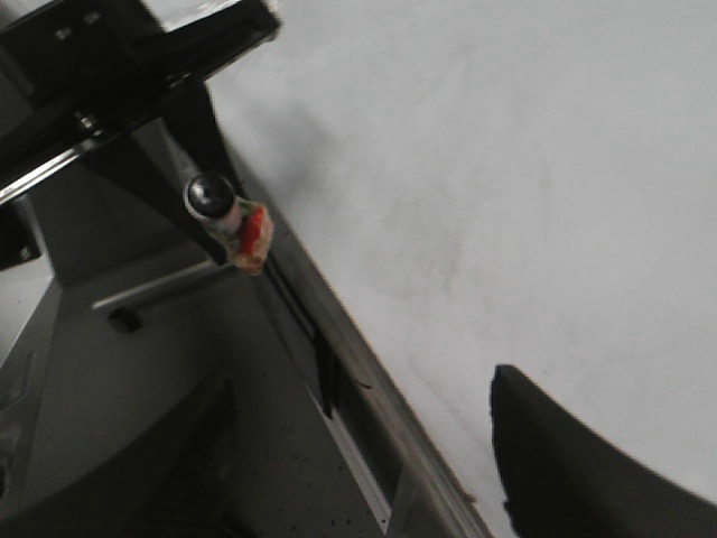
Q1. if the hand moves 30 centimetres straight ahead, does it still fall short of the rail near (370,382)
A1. No.

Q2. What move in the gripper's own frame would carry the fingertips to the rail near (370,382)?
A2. Right: 0.5 centimetres, then down: 9.5 centimetres, then forward: 15.3 centimetres.

